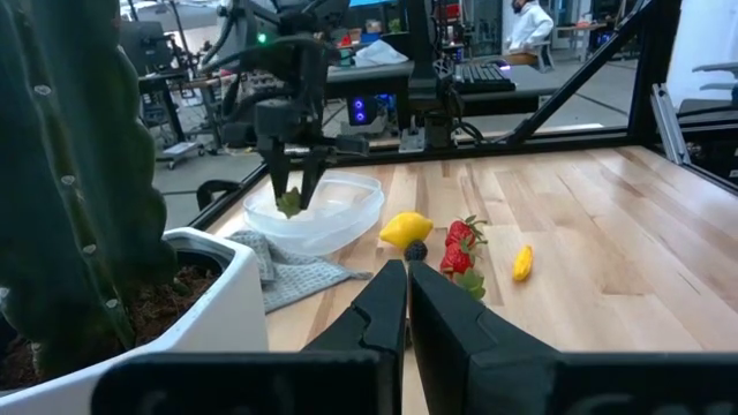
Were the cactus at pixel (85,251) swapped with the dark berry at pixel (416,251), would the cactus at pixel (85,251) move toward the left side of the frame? no
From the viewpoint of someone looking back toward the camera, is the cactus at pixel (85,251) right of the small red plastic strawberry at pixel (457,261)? yes
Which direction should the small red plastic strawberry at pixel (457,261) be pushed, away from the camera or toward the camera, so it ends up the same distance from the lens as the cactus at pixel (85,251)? toward the camera
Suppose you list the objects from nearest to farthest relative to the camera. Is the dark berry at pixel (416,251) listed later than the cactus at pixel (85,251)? yes
